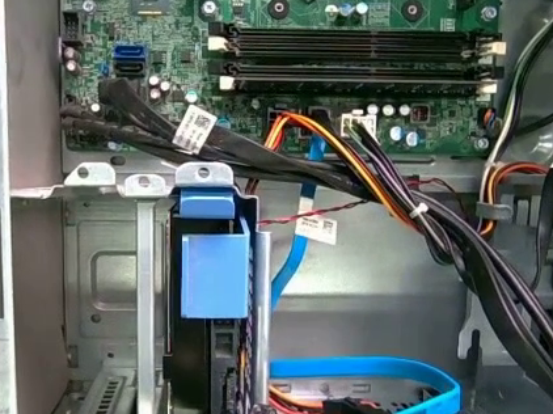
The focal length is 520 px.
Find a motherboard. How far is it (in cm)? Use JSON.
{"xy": [245, 17], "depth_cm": 28.5}
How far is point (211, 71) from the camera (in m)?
0.277
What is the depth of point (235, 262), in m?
0.160
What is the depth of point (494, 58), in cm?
28.2
